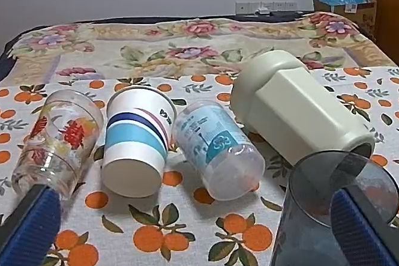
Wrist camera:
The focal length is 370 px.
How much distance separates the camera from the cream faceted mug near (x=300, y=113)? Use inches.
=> about 12.3 in
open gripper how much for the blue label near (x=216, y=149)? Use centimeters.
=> about 5.2 cm
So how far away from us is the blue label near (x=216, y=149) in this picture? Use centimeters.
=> about 29.5 cm
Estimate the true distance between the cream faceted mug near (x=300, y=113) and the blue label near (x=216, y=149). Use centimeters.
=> about 8.1 cm
